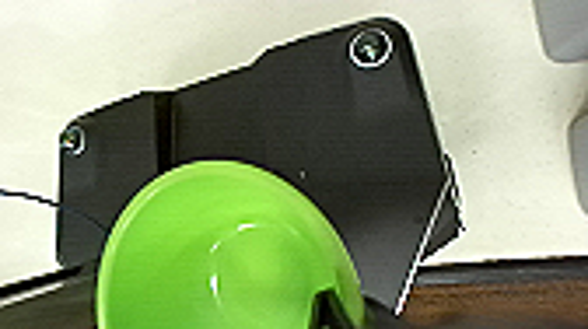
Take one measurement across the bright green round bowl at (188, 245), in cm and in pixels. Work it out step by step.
Actual span ≈ 10.5 cm
Edges: (106, 245), (341, 245)
Apparent span = 341 − 106 = 235 px
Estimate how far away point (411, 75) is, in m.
0.408
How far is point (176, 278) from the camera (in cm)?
15.5
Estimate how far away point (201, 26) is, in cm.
83.7
